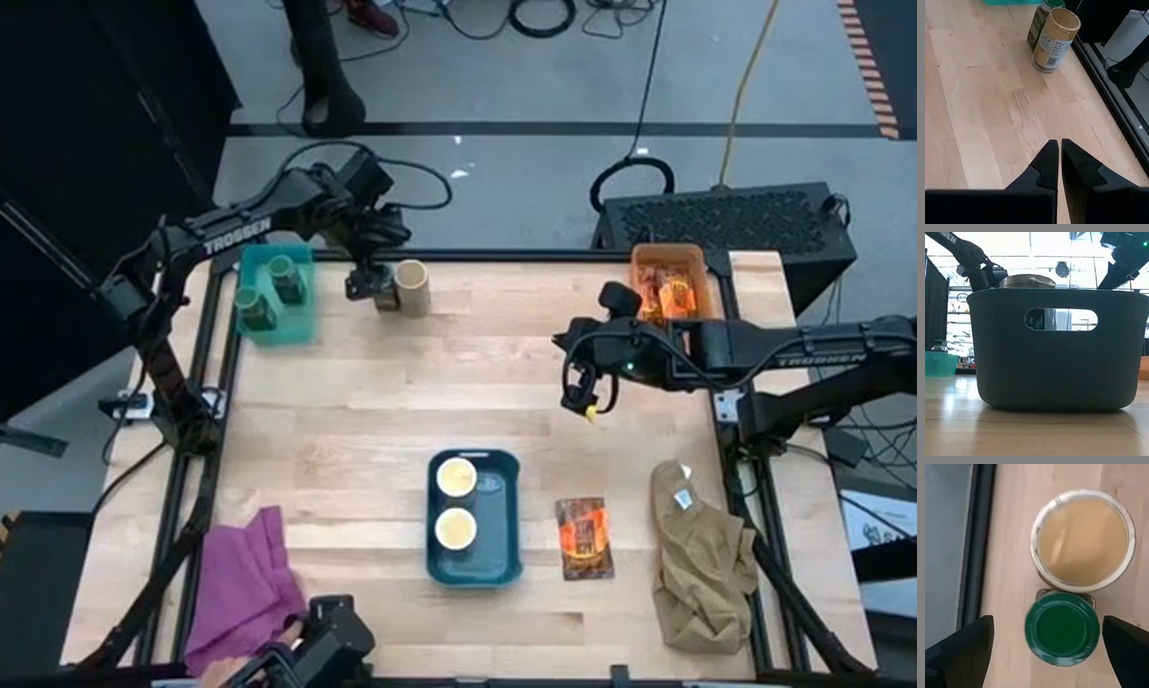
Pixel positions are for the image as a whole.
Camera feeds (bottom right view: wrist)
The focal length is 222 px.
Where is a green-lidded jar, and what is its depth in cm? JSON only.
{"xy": [1063, 629], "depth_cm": 12.7}
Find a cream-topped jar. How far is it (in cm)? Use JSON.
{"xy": [1083, 541], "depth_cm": 12.2}
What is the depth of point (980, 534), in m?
0.225
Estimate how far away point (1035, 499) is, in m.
0.234
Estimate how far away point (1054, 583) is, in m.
0.123
